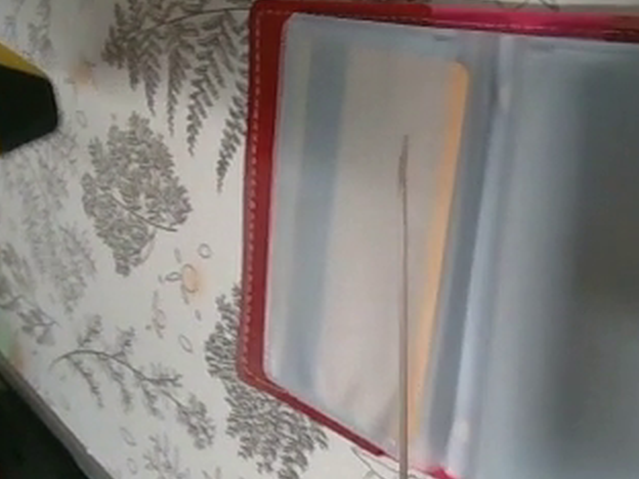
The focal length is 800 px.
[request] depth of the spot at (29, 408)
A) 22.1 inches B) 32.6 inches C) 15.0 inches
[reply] C) 15.0 inches
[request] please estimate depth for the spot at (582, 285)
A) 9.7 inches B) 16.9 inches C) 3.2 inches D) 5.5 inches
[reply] D) 5.5 inches
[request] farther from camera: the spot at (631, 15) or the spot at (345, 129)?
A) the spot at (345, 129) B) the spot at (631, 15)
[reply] A) the spot at (345, 129)
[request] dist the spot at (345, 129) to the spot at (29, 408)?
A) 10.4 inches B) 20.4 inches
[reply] A) 10.4 inches
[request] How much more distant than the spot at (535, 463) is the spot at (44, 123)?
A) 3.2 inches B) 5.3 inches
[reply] A) 3.2 inches
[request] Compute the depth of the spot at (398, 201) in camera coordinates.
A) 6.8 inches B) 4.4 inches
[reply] A) 6.8 inches
